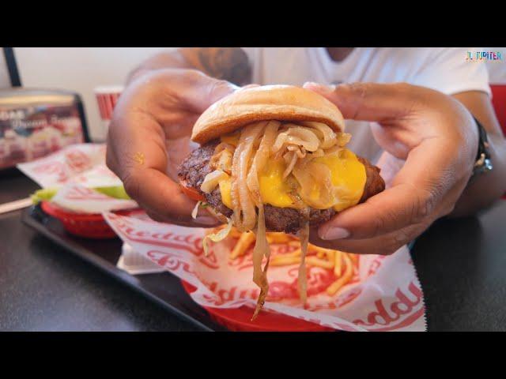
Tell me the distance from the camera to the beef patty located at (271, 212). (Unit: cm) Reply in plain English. Close to 32.4 cm.
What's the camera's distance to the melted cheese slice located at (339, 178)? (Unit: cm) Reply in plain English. 33.2 cm, roughly.
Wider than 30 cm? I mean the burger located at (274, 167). No
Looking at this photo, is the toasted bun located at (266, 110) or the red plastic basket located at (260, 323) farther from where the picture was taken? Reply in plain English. Farther: the red plastic basket
